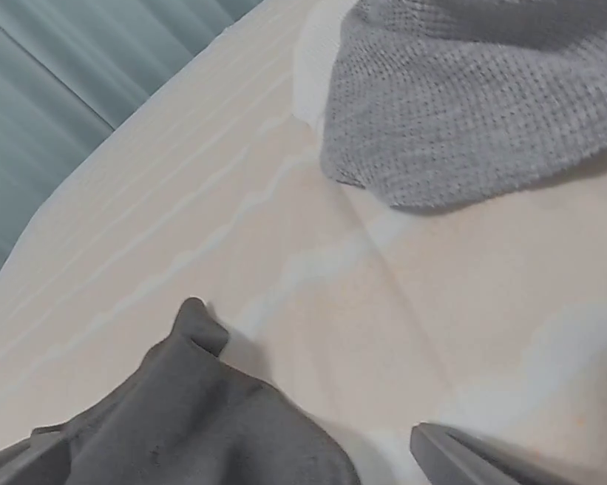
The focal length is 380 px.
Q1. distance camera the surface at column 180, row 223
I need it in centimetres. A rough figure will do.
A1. Roughly 27 cm.

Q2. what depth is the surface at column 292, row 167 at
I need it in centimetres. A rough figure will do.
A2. Its depth is about 22 cm.

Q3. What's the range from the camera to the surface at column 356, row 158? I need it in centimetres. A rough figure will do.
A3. It's about 15 cm away.

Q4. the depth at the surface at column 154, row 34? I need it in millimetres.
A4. 1089 mm.

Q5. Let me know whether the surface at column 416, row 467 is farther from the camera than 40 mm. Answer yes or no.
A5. Yes.

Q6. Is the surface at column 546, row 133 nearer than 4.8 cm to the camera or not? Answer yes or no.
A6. No.

